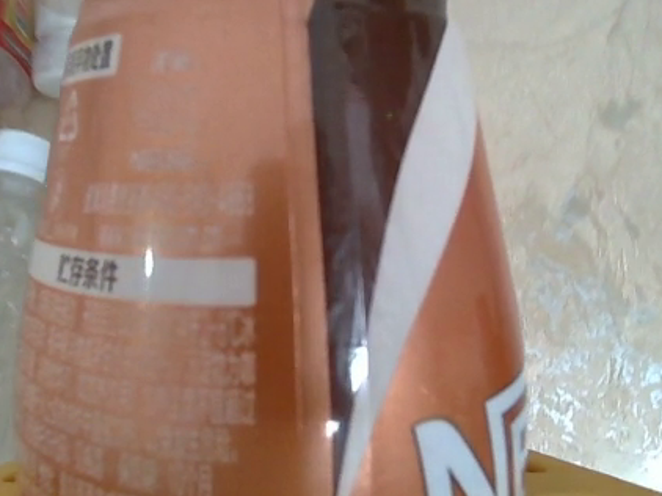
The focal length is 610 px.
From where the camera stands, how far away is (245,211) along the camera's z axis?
2.20 inches

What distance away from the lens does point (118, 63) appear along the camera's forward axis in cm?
6.1

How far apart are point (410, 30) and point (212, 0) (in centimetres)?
2.0

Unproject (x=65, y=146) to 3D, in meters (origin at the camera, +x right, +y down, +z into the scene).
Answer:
(-0.029, -0.011, 0.064)

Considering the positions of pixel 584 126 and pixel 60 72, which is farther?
pixel 584 126

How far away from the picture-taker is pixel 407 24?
0.206ft

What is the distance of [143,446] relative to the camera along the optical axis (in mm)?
53

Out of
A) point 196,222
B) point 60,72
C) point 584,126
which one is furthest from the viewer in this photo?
point 584,126

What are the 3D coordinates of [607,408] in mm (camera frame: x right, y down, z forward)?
(122, 71, 284)

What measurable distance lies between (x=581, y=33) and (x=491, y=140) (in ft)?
0.259

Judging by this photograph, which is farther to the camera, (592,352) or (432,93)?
(592,352)

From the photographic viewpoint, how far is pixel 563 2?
337mm

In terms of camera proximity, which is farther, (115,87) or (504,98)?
(504,98)

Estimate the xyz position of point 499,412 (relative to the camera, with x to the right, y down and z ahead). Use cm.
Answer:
(1.7, 1.6, 6.3)

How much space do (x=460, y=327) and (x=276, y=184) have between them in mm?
23

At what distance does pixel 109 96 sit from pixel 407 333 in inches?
1.50

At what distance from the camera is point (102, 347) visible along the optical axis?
0.056 metres

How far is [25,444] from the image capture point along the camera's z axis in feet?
0.201

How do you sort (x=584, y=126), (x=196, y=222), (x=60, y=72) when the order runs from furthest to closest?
(x=584, y=126) → (x=60, y=72) → (x=196, y=222)

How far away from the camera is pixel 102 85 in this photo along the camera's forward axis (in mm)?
61

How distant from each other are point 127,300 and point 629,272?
291mm

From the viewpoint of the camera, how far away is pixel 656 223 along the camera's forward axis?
0.306 meters
